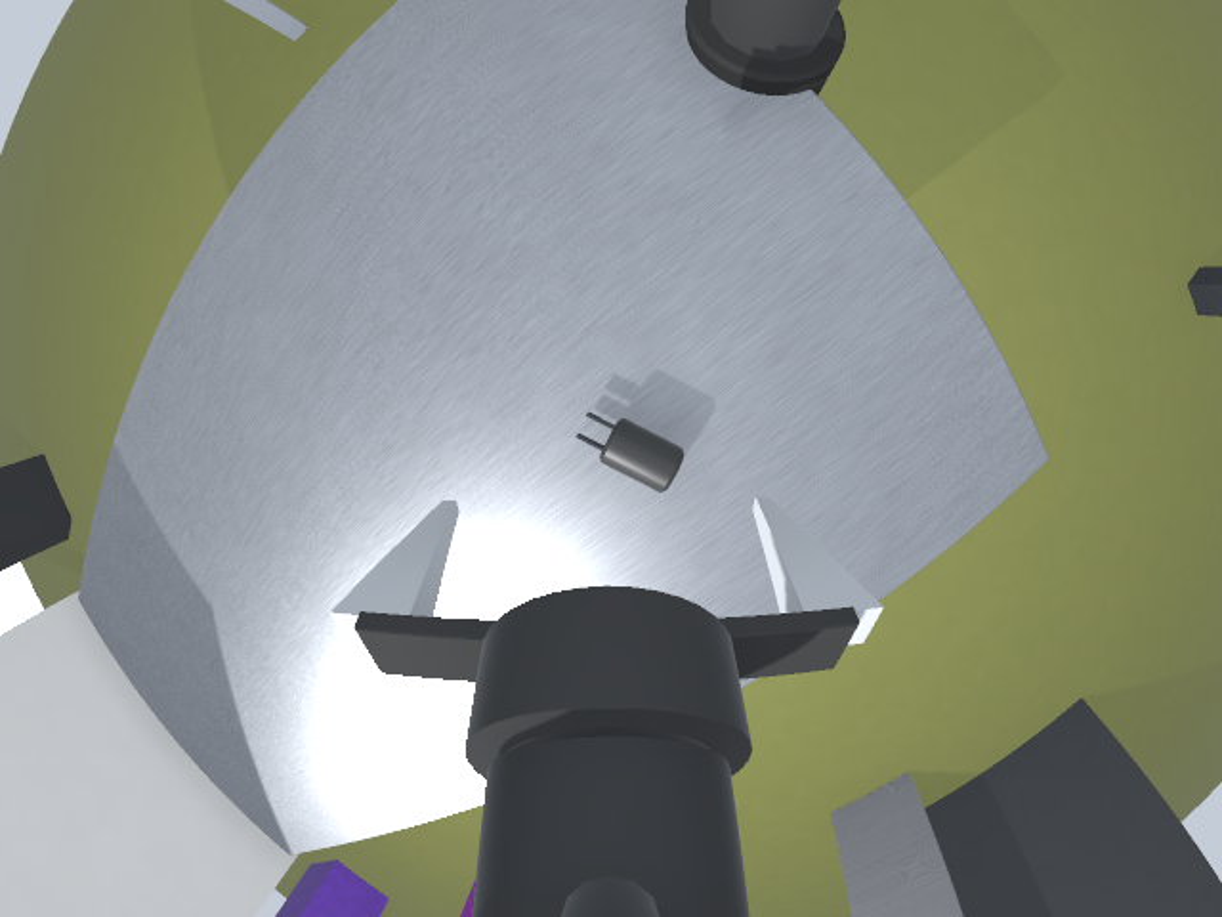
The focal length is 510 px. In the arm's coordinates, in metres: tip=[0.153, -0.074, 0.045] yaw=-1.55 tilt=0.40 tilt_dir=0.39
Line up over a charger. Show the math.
Charger: at (638, 453)
Spot straight below the gripper: (633, 443)
Offset right in the picture ~ 0.003 m
Offset up in the picture ~ -0.005 m
Picture right, in the arm's axes = (cos(yaw), sin(yaw)) = (cos(-1.55), sin(-1.55)) = (0.021, -1.000)
Picture up, in the arm's axes = (-sin(yaw), cos(yaw)) = (1.000, 0.021)
Move = offset right * picture right + offset up * picture up = 0.003 * (0.021, -1.000) + (-0.005) * (1.000, 0.021) = (-0.005, -0.003) m
Goal = tip + move = (0.153, -0.074) + (-0.005, -0.003) = (0.148, -0.077) m
Distance to move = sqrt((-0.005)**2 + (-0.003)**2) = 0.006 m
Lined up before moving (within 0.02 m)? 0.006 < 0.02, so yes
